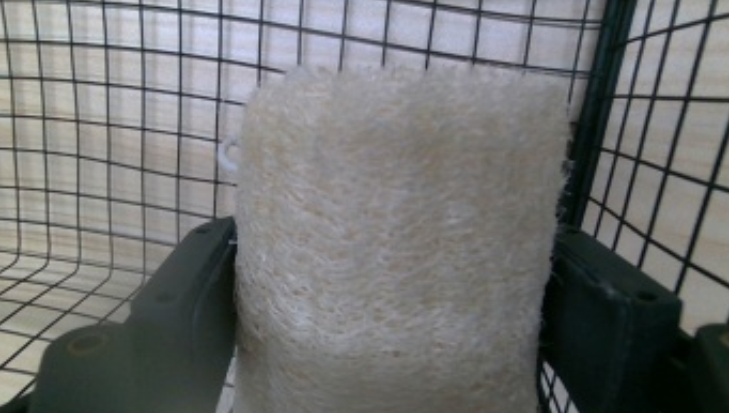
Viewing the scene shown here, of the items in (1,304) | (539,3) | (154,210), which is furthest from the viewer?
(1,304)

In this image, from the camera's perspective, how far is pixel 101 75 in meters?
0.150

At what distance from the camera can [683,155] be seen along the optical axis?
0.429 ft

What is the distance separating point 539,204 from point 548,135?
10 mm

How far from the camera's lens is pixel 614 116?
5.17 inches

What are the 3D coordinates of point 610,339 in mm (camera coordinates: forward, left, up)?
(71, -37, -20)

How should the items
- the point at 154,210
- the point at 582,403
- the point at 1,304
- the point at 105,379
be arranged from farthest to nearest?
1. the point at 1,304
2. the point at 154,210
3. the point at 582,403
4. the point at 105,379

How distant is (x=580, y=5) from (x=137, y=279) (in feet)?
0.545

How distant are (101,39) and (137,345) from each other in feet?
0.404

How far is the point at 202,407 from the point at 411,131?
5.3cm

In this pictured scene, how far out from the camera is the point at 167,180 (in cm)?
15.6

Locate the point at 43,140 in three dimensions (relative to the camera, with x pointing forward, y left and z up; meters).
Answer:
(0.159, 0.114, 0.024)

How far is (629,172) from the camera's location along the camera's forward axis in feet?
0.438

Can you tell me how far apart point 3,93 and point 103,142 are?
0.042 metres

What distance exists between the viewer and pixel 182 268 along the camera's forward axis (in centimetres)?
7.8

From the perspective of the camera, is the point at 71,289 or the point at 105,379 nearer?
the point at 105,379

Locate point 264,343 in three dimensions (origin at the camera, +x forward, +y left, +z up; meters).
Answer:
(0.076, 0.017, -0.023)

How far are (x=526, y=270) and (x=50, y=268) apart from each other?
0.177 m

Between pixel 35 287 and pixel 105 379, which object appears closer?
pixel 105 379

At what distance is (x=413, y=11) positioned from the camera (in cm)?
13.2

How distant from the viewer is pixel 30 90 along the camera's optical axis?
155 mm

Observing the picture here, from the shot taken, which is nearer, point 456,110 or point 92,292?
point 456,110

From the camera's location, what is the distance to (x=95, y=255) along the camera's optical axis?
0.548 feet
